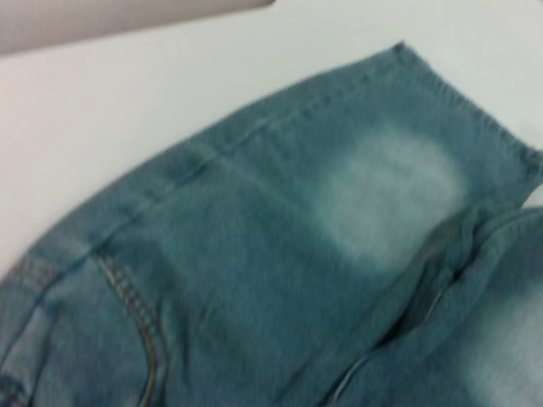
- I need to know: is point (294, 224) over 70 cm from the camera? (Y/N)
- N
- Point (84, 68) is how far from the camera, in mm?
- 409 mm, roughly.
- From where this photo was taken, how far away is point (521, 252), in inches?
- The camera is 17.4 in from point (521, 252).
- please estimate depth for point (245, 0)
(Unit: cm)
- Approximately 54.6 cm.
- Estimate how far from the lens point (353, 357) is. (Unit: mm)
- I'd estimate 332 mm.
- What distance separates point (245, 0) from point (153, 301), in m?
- I'd say 0.331 m.
